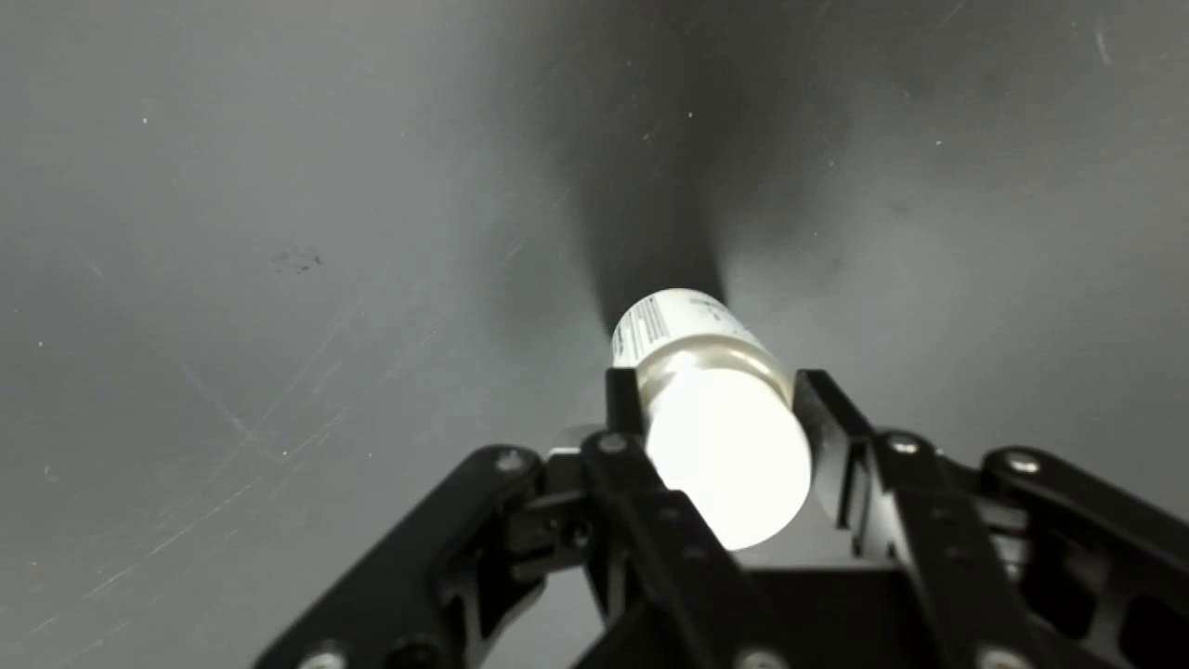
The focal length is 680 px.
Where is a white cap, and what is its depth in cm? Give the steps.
Position in the image: (728, 444)
Edges: (669, 384), (795, 516)
Size in pixels = sqrt((795 - 669)^2 + (516 - 384)^2) = 182 px
Real size: about 4.1 cm
Distance from the camera = focal length * real size / size in pixels = 680 * 4.1 / 182 = 15.3 cm
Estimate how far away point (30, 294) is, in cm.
28.6
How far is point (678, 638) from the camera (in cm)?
7.5
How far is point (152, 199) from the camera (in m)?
0.27
